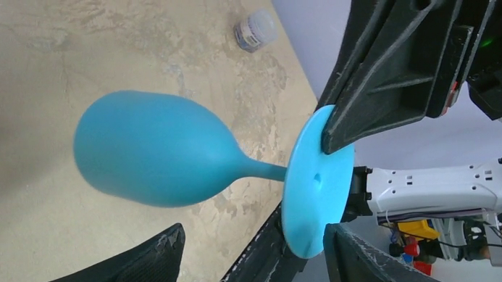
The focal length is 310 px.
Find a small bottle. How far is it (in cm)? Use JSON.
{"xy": [256, 34], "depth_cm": 54.7}
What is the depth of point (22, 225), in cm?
28.7
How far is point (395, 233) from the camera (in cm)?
94.9
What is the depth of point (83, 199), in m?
0.331
